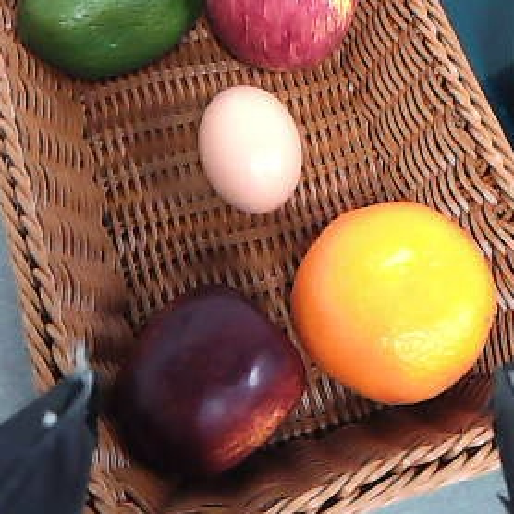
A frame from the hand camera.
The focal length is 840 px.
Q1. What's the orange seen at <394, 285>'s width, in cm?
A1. I'd estimate 7.3 cm.

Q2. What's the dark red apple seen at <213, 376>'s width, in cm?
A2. I'd estimate 6.4 cm.

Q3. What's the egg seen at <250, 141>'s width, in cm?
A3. I'd estimate 4.3 cm.

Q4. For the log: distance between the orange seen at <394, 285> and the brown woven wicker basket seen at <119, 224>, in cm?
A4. 13.3 cm

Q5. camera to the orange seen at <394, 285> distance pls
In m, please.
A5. Roughly 0.302 m from the viewpoint.

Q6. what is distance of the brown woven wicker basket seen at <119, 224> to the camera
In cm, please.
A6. Its depth is about 36.8 cm.

